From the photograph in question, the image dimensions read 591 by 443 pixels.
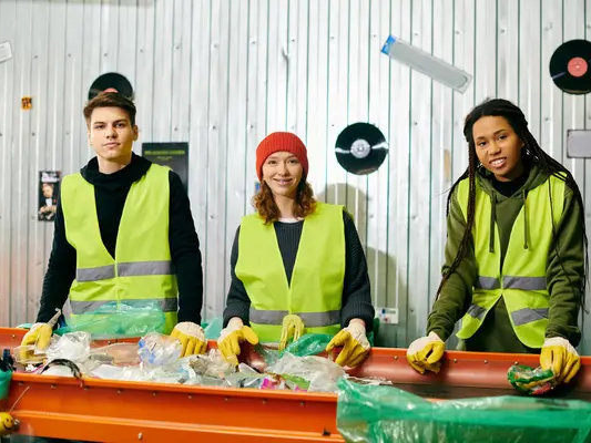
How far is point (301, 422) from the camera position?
4.43 feet

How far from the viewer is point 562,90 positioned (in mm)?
3497

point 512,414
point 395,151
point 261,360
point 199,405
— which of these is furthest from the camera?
point 395,151

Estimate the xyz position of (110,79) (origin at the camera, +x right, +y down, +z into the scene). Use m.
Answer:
(-1.25, -0.96, 4.00)

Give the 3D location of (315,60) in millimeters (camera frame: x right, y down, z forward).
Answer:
(126, -1021, 3758)

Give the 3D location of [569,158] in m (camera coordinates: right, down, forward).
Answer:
(1.61, -0.37, 3.48)

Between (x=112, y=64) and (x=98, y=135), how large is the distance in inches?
74.9

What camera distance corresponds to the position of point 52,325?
200 centimetres

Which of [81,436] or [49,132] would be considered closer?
[81,436]

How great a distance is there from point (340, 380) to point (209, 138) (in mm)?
2873

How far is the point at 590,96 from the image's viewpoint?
3476mm

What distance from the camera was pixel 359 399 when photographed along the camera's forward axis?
1.20m

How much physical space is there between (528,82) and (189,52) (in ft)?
7.03

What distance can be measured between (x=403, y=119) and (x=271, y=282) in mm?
1790

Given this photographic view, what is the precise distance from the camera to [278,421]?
1362mm

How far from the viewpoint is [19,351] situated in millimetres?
1861

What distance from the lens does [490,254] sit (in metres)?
2.01

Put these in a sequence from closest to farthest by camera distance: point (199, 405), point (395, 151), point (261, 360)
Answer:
point (199, 405) → point (261, 360) → point (395, 151)

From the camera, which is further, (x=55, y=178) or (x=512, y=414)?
(x=55, y=178)

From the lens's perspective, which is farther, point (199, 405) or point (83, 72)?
point (83, 72)

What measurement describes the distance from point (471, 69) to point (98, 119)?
228 cm

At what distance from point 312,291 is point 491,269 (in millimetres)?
665

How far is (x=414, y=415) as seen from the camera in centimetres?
116
